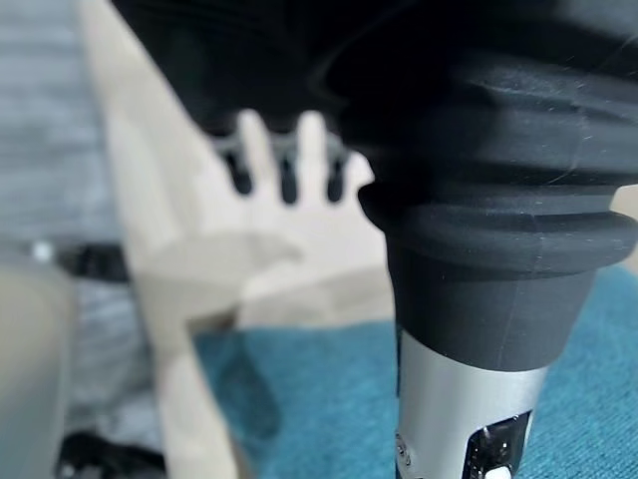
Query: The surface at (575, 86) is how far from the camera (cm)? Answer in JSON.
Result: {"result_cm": 5}
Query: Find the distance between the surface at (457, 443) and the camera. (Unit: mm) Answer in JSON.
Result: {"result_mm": 74}
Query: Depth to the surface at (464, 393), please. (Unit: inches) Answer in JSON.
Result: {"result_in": 3}
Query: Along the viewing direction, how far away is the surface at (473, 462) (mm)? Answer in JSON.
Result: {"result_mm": 76}
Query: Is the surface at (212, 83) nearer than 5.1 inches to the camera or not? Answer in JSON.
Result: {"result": true}
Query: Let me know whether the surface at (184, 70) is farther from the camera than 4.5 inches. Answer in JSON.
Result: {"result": false}
